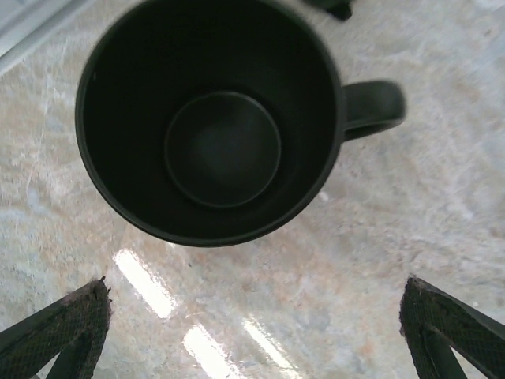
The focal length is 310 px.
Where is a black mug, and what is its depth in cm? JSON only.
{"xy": [216, 114], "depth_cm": 18.3}
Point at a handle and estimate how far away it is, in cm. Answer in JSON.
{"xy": [375, 103], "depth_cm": 11.7}
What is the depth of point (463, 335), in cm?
6.9
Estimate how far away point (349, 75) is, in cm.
19.2
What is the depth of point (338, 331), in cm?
19.4
